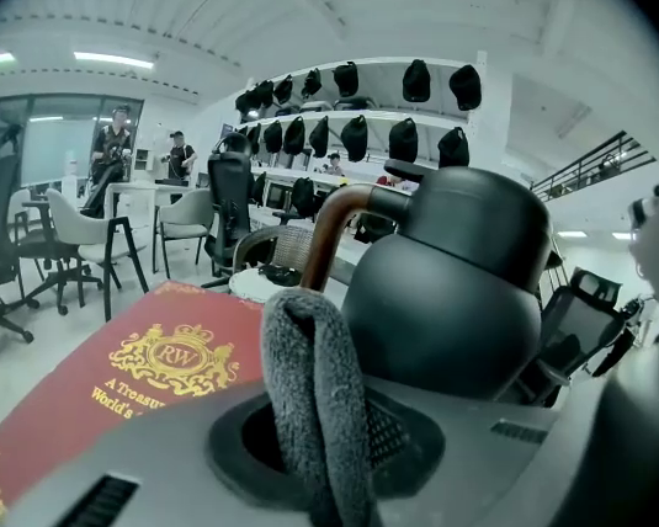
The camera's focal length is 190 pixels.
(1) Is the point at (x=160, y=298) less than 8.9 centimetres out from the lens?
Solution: No
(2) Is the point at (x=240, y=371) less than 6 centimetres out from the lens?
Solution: No
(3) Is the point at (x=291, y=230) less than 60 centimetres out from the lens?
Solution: No
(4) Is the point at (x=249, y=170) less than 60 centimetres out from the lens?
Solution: No
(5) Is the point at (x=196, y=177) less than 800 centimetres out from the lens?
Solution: Yes
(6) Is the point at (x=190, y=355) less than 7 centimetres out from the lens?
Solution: No
